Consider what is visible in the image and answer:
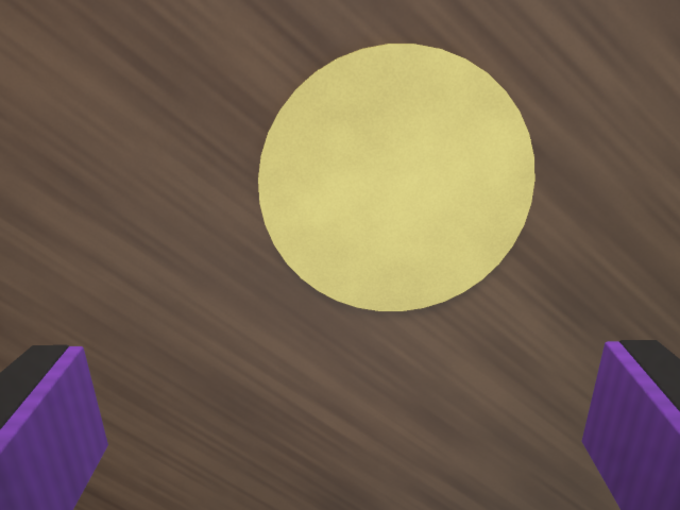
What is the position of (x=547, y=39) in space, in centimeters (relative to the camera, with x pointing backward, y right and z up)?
(-15.2, 6.0, 6.3)

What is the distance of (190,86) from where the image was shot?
0.519ft

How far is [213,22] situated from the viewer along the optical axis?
15.1 cm

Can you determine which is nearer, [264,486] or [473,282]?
[473,282]

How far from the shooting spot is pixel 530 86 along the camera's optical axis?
15.7 centimetres

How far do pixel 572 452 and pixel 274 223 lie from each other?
0.506 ft

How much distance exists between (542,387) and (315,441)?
0.304 ft

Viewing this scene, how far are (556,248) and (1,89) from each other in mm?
184

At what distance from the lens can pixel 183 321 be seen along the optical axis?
0.628ft

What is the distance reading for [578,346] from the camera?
7.64 inches

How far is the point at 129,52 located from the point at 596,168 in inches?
5.84

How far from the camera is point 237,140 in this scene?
16.5 cm

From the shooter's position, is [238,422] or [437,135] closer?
[437,135]

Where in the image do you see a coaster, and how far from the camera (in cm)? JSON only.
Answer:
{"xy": [396, 177], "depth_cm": 16.5}

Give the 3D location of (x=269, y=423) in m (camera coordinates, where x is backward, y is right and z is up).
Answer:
(-0.210, -0.028, -0.068)

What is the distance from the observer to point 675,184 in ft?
0.554

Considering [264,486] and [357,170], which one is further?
[264,486]

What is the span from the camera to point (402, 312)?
18.9 centimetres
